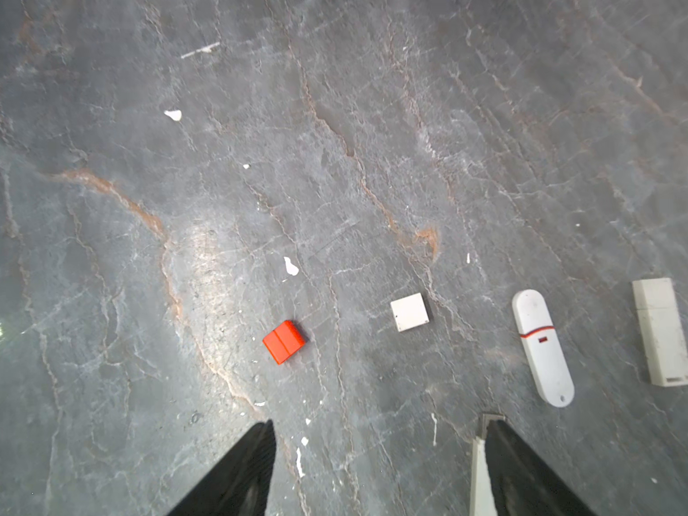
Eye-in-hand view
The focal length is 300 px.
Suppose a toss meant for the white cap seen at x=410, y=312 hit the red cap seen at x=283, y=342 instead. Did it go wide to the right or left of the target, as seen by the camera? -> left
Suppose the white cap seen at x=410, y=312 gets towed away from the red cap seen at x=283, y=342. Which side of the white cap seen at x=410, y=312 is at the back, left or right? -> left
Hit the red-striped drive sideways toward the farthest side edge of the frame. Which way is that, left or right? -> left
